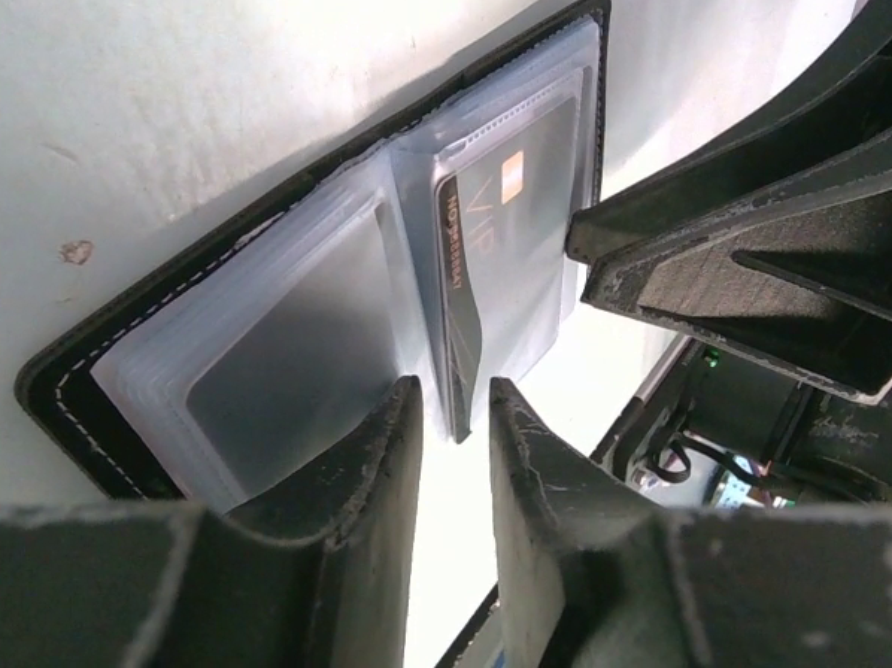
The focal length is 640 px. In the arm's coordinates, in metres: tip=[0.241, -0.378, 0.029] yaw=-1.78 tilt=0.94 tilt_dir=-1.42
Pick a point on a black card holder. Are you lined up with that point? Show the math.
Black card holder: at (61, 398)
Where the gripper would land if lowered straight down: (415, 370)
Error right in the picture ~ -0.069 m
Error up in the picture ~ 0.036 m, after correcting for the viewing angle (in raw pixels, the point is below the landing spot)
Picture right, in the arm's axes = (cos(yaw), sin(yaw)) = (cos(-1.78), sin(-1.78)) = (-0.208, -0.978)
Picture up, in the arm's axes = (-sin(yaw), cos(yaw)) = (0.978, -0.208)
Move = error right * picture right + error up * picture up = -0.069 * (-0.208, -0.978) + 0.036 * (0.978, -0.208) = (0.050, 0.060) m
New position = tip + move = (0.241, -0.378) + (0.050, 0.060) = (0.291, -0.318) m
Distance to move = sqrt(0.050**2 + 0.060**2) = 0.078 m
Lined up (within 0.02 m)? 0.078 >= 0.02, so no
